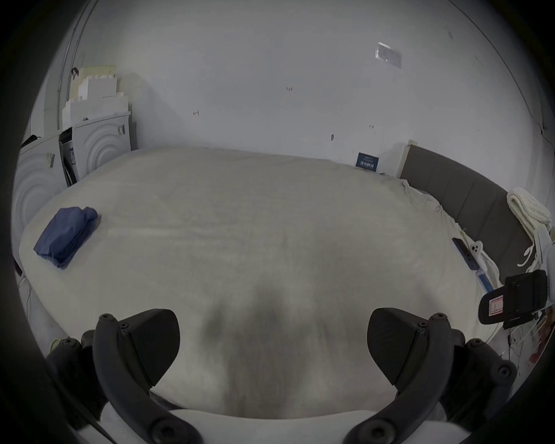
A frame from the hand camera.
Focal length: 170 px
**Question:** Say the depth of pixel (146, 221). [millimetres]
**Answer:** 325

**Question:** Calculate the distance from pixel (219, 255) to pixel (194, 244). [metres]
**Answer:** 0.058

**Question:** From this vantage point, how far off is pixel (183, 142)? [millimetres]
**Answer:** 1113

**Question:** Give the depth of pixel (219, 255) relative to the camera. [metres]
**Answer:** 0.288

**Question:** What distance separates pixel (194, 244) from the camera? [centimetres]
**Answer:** 29.9

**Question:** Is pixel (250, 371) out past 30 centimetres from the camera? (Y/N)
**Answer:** N.

